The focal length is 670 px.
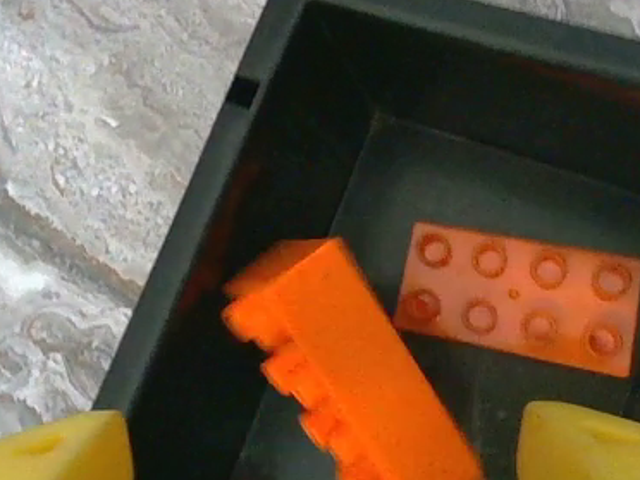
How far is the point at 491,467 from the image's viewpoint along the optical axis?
0.642 ft

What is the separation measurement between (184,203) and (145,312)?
0.082ft

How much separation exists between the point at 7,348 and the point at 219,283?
131 mm

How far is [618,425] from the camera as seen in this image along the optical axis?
8.4cm

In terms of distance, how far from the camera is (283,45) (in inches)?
5.81

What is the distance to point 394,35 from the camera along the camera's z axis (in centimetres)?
14.9

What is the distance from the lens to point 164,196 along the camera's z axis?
9.46 inches

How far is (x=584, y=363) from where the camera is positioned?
0.185m

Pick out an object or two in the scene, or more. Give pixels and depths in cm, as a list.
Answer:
- blurry orange-red brick [358,401]: 15.2 cm
- black bin [522,98]: 15.6 cm
- flat eight-stud brick [518,296]: 19.1 cm

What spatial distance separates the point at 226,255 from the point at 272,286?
0.058 ft

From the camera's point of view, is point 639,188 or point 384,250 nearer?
point 639,188

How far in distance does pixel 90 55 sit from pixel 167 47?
3.4cm

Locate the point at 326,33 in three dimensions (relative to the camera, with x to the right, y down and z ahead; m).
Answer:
(0.001, -0.050, 0.161)

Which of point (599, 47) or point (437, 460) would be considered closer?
point (599, 47)

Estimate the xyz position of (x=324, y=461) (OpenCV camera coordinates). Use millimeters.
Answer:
(1, 66, 208)

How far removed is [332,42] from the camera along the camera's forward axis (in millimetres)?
165

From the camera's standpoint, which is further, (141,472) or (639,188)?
(639,188)

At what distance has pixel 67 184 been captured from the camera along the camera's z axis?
0.829 feet
